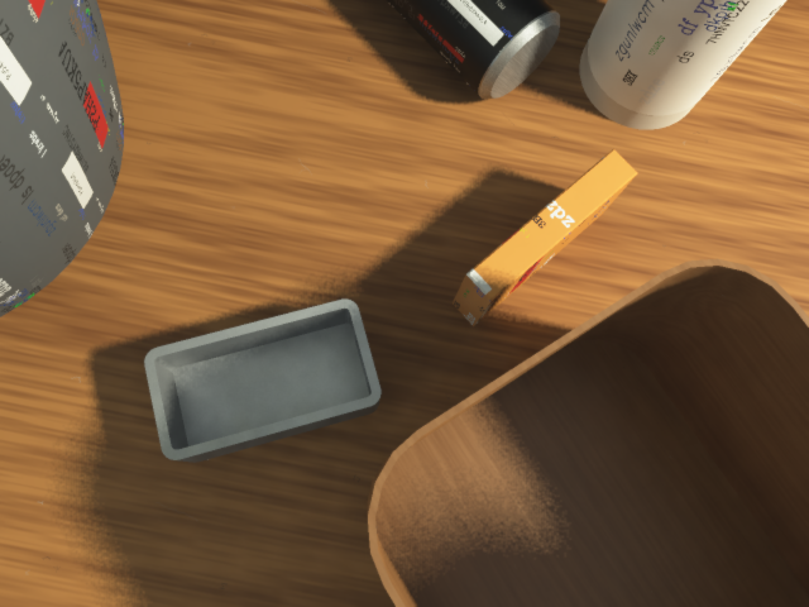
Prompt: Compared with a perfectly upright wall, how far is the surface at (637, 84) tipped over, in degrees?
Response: 0 deg

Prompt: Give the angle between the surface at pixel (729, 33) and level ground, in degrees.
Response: 90 deg

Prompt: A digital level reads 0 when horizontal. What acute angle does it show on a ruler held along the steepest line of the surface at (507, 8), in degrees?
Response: 6 deg

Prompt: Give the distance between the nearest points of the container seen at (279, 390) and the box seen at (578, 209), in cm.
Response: 5 centimetres

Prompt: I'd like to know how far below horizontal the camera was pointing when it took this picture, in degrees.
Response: 75 deg

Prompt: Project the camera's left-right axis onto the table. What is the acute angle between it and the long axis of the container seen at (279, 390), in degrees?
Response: 16 deg

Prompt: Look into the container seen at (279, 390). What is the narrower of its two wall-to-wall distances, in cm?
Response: 4 centimetres

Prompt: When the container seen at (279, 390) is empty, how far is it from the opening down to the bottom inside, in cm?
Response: 3 centimetres

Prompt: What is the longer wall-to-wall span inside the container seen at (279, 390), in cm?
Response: 8 centimetres

